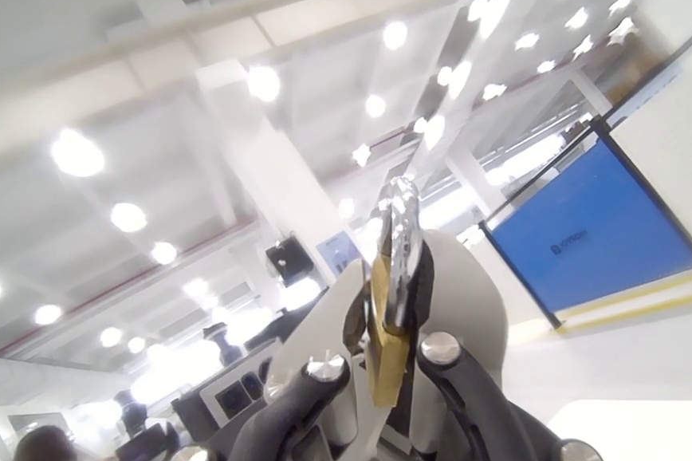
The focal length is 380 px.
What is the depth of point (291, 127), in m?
4.682
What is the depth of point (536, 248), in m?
3.289
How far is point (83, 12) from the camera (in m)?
2.803
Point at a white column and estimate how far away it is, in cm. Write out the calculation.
Location: (277, 176)
Edge pixels: (213, 87), (321, 242)
Apparent size = √((321 - 213)² + (242 - 87)²) = 189 px
Physical size ≈ 153.3 cm
Depth = focal length × physical size / apparent size = 380 × 153.3 / 189 = 308.2 cm
